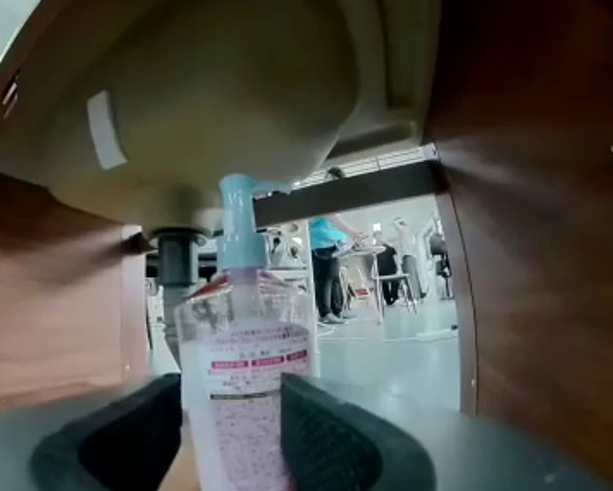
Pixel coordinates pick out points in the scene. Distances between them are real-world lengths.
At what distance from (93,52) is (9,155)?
22.7 cm

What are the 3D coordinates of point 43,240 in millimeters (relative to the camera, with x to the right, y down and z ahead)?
(-396, -10, 266)

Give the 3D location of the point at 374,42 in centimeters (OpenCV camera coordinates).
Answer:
(6.8, -17.2, 19.8)

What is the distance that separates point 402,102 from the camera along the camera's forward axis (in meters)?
0.287

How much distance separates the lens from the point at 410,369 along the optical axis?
882 millimetres

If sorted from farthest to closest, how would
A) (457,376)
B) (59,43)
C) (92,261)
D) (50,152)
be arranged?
(457,376), (92,261), (50,152), (59,43)

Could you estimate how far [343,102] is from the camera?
0.227 metres

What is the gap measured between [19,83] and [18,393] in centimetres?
39.3

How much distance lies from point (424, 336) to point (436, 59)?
1.337m

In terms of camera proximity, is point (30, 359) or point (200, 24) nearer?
point (200, 24)

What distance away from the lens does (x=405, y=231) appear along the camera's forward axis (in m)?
5.043

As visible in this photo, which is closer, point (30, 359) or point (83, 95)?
point (83, 95)

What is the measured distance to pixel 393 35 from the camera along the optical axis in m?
0.194

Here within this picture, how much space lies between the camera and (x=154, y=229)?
0.208 meters

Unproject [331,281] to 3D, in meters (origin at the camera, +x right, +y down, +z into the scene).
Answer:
(0.245, 0.344, 2.536)

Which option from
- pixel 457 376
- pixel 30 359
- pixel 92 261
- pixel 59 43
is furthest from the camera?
pixel 457 376

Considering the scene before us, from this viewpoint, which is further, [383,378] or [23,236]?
[383,378]

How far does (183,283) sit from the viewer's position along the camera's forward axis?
0.685 feet

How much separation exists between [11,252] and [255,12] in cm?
41.8

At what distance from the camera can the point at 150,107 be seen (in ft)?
0.473

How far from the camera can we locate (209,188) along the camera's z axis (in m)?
0.219

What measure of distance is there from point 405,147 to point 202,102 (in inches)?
12.33

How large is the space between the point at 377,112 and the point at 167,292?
30.5 cm
